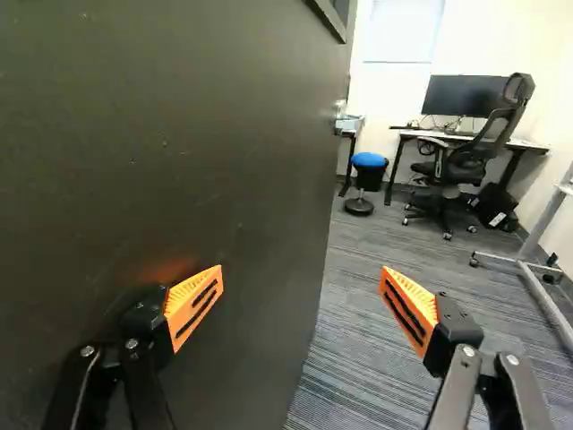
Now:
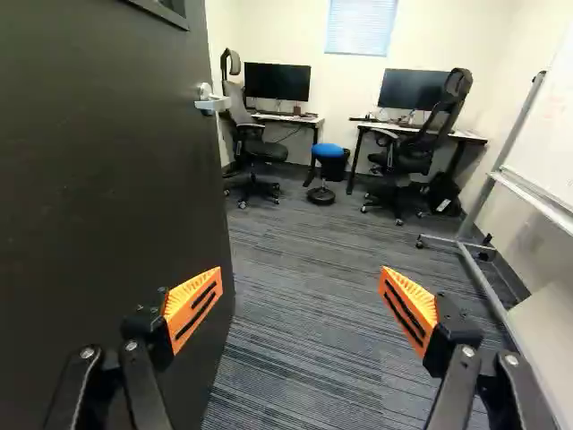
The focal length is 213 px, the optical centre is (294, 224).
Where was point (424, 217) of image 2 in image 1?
[476, 232]
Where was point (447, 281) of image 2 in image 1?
[508, 306]
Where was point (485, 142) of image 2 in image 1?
[546, 152]
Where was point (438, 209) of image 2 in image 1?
[491, 223]
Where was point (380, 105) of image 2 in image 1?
[424, 112]
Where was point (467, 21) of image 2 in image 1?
[521, 24]
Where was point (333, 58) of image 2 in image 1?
[372, 67]
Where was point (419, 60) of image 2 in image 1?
[467, 65]
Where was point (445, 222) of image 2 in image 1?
[500, 238]
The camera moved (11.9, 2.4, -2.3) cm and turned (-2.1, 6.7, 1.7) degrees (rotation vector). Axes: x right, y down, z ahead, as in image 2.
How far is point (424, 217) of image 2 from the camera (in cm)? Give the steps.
Same point in image 1: (476, 232)
Lens distortion: small
Corrected for the turn = (476, 232) rotated by (2.1, -6.7, -1.7) degrees = (437, 219)
Shift in x = 437 - 424 = 13 px
Pixels from centre = 437 - 294 = 143 px
Depth = (focal length * move right - pixels from centre * move ahead) / shift = (213 * 11.9 - 143 * (-2.3)) / 13 = (2534.7 - (-328.9)) / 13 = 2863.6 / 13 = 220.3 cm
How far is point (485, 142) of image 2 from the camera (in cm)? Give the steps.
Same point in image 1: (546, 152)
Lens distortion: too large to triangulate
Depth by eye: about 205.8 cm
